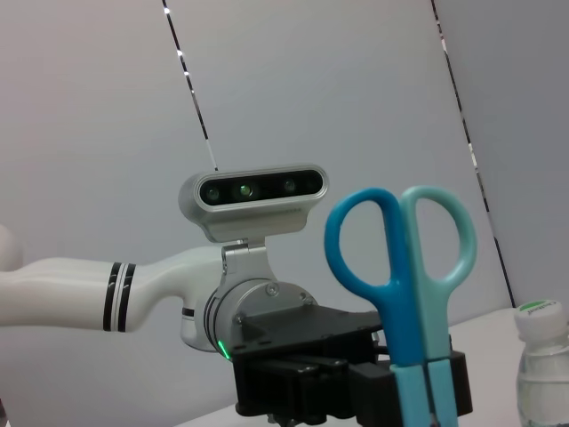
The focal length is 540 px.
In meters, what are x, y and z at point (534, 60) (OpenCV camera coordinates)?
(0.298, -0.189, 0.663)

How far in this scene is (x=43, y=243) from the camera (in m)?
0.788

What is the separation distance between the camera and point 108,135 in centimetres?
79.6

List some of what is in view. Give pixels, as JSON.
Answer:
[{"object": "scissors", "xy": [411, 285]}]

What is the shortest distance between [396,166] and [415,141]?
0.050 meters

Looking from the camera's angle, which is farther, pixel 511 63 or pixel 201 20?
pixel 201 20

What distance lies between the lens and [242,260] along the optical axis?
379mm

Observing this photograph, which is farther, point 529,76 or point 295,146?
point 295,146

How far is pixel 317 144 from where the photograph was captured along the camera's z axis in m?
0.846

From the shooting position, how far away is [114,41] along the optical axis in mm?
792

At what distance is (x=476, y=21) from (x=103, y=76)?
53.8 centimetres

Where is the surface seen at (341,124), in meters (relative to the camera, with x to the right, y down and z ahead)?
(0.081, -0.143, 0.849)

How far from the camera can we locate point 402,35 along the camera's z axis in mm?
853

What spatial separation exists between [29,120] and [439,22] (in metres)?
0.636

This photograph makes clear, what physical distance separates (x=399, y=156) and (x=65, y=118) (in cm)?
50.9

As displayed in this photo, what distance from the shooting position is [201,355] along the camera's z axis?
0.841 metres

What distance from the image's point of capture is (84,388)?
809mm
